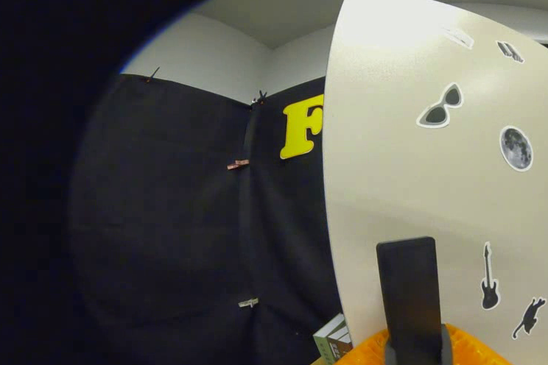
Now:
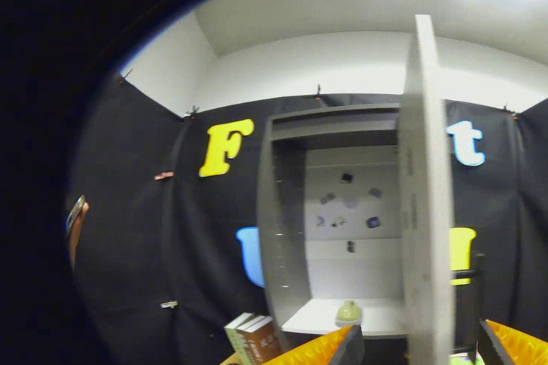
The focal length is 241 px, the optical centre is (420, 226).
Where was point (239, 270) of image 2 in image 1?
[329, 260]
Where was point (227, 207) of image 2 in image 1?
[313, 190]
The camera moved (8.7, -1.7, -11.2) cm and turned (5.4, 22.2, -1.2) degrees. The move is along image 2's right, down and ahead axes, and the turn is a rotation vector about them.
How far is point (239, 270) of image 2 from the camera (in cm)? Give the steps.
In image 1: (329, 260)
Lens distortion: too large to triangulate
Depth ≈ 82.0 cm
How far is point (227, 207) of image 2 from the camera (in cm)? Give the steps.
In image 1: (313, 190)
Lens distortion: too large to triangulate
Depth ≈ 79.7 cm
